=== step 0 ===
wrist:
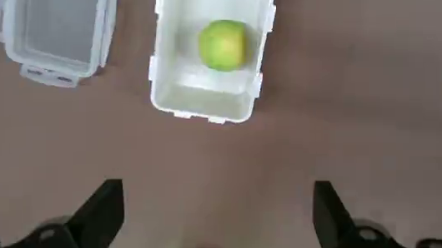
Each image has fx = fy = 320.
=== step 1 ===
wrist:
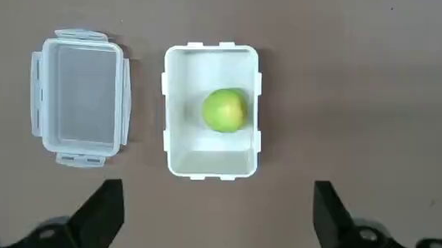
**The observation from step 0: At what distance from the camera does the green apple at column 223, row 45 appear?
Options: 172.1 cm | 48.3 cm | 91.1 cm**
48.3 cm

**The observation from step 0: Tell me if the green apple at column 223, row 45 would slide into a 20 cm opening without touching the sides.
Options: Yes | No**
Yes

